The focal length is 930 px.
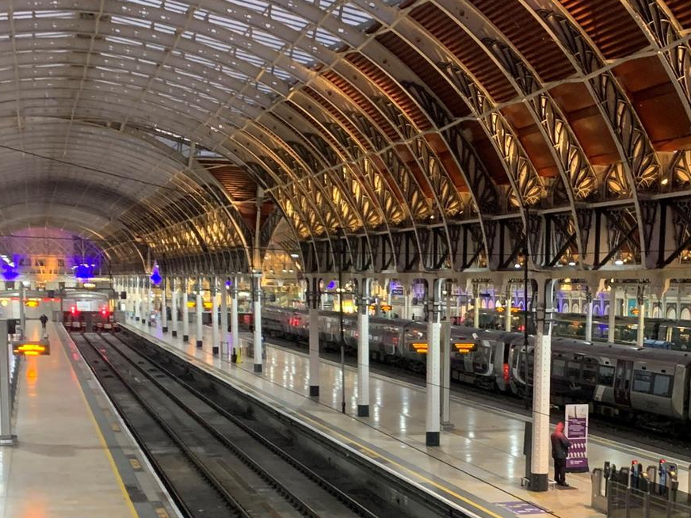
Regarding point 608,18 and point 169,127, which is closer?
point 608,18

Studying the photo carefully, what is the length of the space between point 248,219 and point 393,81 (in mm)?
24975

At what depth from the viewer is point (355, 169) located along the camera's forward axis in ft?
104

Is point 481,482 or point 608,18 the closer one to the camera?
point 608,18

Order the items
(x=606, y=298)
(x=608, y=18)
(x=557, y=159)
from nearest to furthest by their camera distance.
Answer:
1. (x=608, y=18)
2. (x=557, y=159)
3. (x=606, y=298)

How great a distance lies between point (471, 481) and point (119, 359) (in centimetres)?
4874

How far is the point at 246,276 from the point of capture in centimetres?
5342

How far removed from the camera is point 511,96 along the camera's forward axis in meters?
20.7

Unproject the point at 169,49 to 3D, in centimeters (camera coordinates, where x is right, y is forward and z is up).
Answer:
(-528, 3066, 645)

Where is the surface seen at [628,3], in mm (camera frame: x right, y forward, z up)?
(4604, 14893, 4176)

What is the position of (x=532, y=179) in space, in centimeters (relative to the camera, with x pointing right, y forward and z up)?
(449, 2205, 192)

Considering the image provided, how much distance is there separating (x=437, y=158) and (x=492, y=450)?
26.9 ft

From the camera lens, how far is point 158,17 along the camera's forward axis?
27697 millimetres

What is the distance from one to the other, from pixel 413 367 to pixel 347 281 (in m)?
9.78

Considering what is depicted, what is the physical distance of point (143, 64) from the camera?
34051 millimetres

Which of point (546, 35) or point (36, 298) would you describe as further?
point (36, 298)

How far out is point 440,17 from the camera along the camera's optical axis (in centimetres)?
2063

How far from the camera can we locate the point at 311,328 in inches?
1453

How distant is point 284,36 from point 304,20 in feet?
2.29

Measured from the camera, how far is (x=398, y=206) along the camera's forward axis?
30743 millimetres

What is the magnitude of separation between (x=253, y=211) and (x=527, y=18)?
3140cm

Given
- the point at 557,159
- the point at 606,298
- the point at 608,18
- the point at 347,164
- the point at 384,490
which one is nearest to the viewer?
the point at 608,18

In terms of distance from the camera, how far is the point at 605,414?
3117 cm
